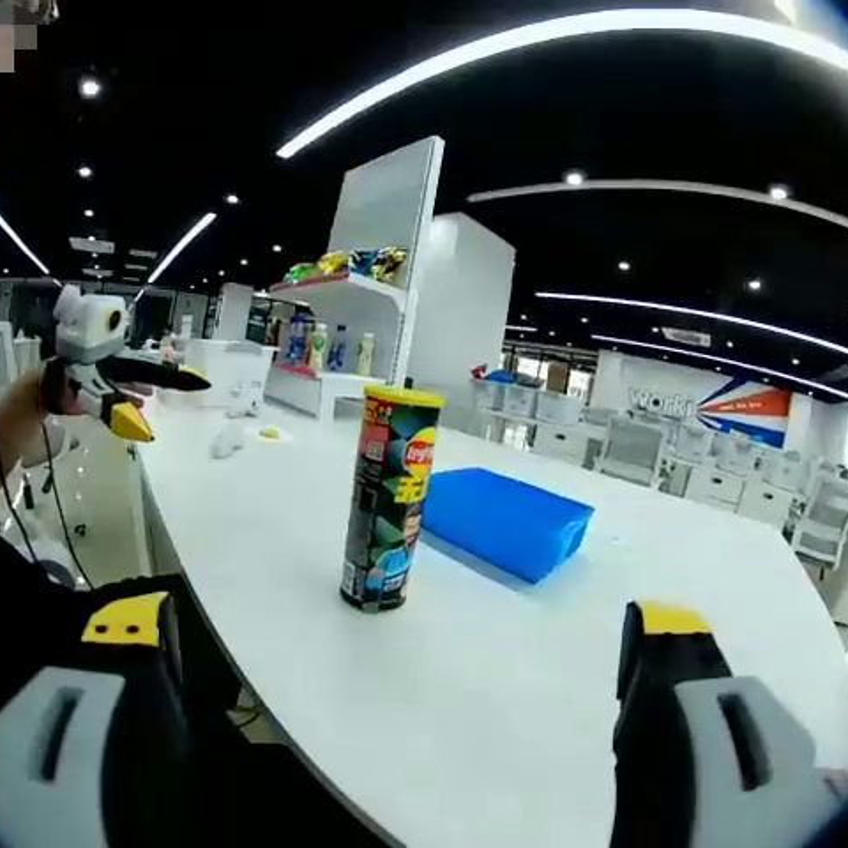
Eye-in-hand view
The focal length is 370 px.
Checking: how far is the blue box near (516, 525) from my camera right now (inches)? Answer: Maybe 16.7 in.
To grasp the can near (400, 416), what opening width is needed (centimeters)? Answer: Somewhere near 6.1 cm.
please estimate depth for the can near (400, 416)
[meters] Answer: Maybe 0.285 m.
